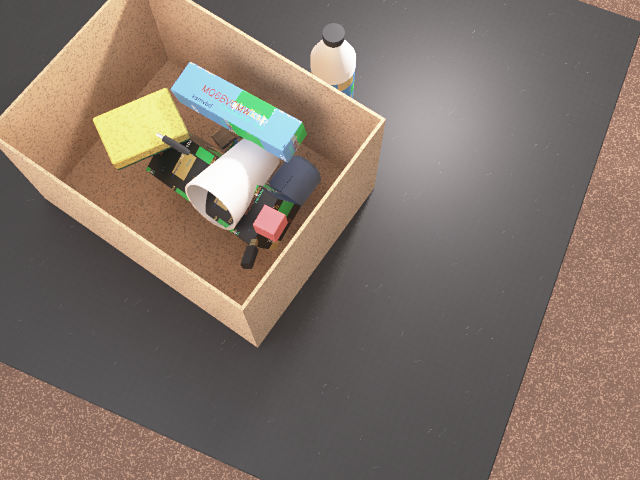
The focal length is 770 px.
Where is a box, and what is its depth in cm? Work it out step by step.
Pixel: (239, 111)
Edges: (179, 77), (299, 145)
Size in the image = √((299 − 179)² + (145 − 77)²) = 138 px
True size ≈ 18.7 cm
Depth = focal length × true size ÷ size in the image = 770 × 18.7 ÷ 138 = 104.3 cm
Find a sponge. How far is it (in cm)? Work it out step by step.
Pixel: (140, 128)
Edges: (104, 144), (178, 113)
Size in the image = √((178 − 104)² + (144 − 113)²) = 80 px
True size ≈ 10.6 cm
Depth = focal length × true size ÷ size in the image = 770 × 10.6 ÷ 80 = 102.0 cm
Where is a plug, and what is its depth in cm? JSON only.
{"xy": [250, 255], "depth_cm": 98.6}
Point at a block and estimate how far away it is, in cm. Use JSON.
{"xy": [223, 137], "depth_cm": 113.3}
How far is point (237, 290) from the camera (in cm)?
111.6
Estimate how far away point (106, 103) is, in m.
1.155
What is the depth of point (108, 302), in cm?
111.3
